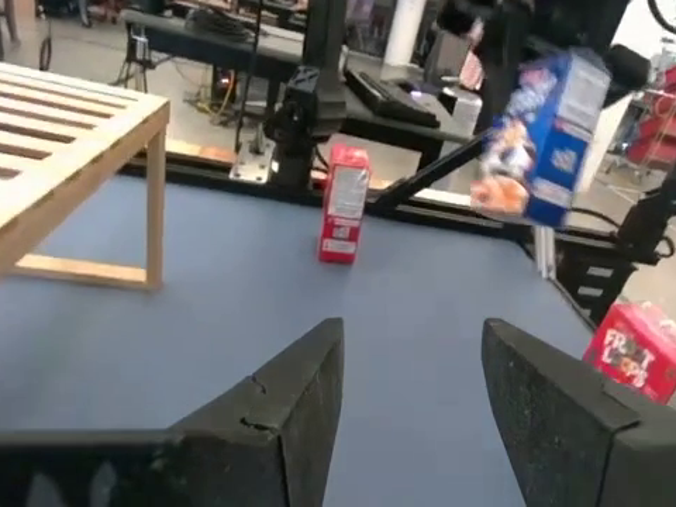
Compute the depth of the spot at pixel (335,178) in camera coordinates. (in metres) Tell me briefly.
From where the picture was taken, the spot at pixel (335,178) is about 0.481 metres away.
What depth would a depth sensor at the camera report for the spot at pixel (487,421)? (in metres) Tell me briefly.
The z-distance from the camera to the spot at pixel (487,421) is 0.361 metres.
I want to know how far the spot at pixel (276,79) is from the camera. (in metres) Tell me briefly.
Seen from the camera, the spot at pixel (276,79) lies at a depth of 0.985 metres.
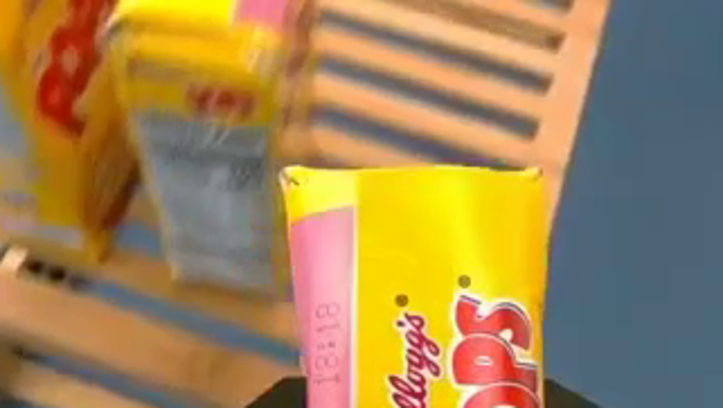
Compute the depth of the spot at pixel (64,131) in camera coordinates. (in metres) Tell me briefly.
From where the picture was taken, the spot at pixel (64,131) is about 0.227 metres away.
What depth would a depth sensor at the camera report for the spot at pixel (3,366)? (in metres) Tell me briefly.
The z-distance from the camera to the spot at pixel (3,366) is 0.379 metres.
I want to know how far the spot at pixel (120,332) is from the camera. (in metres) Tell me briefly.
Seen from the camera, the spot at pixel (120,332) lies at a depth of 0.260 metres.
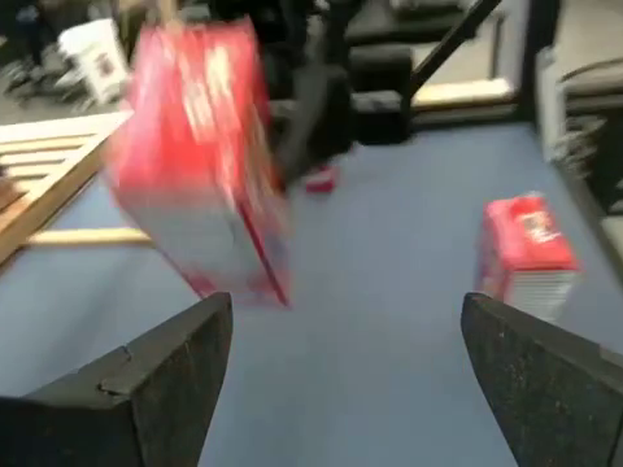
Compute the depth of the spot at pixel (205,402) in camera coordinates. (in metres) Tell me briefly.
From where the picture was taken, the spot at pixel (205,402) is about 0.087 metres away.
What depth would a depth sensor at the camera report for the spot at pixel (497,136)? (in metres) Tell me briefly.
The z-distance from the camera to the spot at pixel (497,136) is 0.614 metres.
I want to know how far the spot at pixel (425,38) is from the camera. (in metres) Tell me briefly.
Seen from the camera, the spot at pixel (425,38) lies at a depth of 0.927 metres.
